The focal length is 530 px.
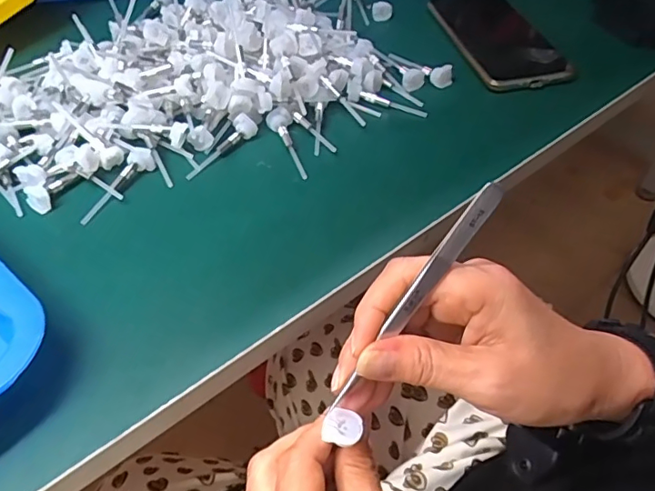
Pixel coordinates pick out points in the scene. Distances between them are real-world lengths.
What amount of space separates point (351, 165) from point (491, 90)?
5.75 inches

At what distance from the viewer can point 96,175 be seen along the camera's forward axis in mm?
381

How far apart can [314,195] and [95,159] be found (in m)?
0.16

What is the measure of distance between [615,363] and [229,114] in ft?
0.99

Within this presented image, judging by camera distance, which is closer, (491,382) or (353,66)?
(491,382)

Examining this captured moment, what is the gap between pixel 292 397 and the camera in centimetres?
58.1

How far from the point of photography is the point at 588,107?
423mm

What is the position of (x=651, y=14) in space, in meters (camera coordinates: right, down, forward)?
(0.273, -0.195, 0.449)

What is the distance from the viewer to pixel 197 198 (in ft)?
1.22

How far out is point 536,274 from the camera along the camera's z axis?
1.24 m

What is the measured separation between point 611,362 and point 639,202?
4.298 feet

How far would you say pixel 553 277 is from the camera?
1235 millimetres

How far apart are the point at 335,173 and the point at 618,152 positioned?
1082 millimetres

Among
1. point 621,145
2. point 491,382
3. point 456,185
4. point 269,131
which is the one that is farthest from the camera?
point 621,145

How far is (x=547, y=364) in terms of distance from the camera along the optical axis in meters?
0.23

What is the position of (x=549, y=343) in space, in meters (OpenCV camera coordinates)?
(0.098, 0.043, 0.235)

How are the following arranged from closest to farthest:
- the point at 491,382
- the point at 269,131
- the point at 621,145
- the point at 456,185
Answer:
1. the point at 491,382
2. the point at 456,185
3. the point at 269,131
4. the point at 621,145

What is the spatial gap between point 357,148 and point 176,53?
165 mm

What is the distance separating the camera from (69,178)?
375 millimetres

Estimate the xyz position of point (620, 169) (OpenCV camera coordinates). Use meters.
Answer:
(0.707, -0.183, 1.282)

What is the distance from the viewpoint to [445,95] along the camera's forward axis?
1.443ft

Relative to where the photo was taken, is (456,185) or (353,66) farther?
(353,66)

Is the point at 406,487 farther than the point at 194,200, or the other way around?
the point at 406,487
